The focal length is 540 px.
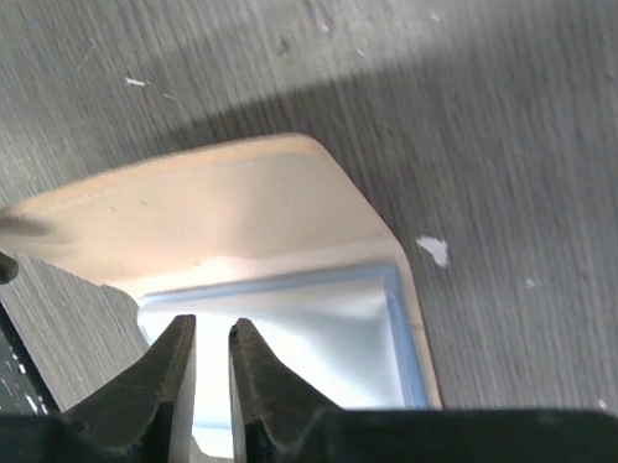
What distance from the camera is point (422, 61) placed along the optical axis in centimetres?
14.5

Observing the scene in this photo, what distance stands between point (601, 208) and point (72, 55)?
0.16 metres

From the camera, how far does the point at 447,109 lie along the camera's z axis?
0.15 metres

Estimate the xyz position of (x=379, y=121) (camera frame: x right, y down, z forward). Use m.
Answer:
(0.019, -0.030, 0.154)

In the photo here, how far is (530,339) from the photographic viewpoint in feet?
0.55

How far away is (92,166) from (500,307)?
142mm

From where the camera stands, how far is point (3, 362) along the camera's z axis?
24.4 cm

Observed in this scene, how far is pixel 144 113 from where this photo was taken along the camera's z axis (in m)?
0.17

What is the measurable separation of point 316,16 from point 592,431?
0.430 feet

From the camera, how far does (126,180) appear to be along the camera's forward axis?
0.14 metres

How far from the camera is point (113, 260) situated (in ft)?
0.58

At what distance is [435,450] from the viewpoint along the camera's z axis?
3.4 centimetres

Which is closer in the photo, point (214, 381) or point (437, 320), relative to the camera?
point (437, 320)

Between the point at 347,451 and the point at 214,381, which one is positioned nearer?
the point at 347,451

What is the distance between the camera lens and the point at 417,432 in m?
0.04

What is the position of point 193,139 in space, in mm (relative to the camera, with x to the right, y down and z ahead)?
(-37, -30, 170)

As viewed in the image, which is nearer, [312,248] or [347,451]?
[347,451]

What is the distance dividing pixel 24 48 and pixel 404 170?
0.13 meters

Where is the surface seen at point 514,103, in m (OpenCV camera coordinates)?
(0.050, -0.031, 0.144)

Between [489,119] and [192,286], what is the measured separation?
10.9 cm

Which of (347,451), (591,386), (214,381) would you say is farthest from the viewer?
(214,381)

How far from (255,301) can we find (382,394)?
5.1 centimetres

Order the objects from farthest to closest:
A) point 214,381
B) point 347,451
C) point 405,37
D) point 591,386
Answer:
point 214,381, point 591,386, point 405,37, point 347,451
